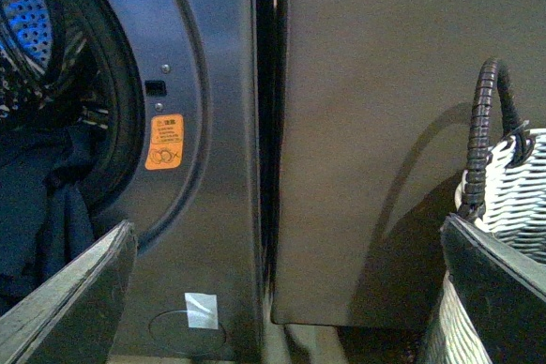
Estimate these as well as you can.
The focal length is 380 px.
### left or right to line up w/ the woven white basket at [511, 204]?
Right!

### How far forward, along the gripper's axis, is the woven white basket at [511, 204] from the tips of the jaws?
The woven white basket at [511, 204]: 22.0 cm.

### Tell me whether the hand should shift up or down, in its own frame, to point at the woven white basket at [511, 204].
You'd move down.

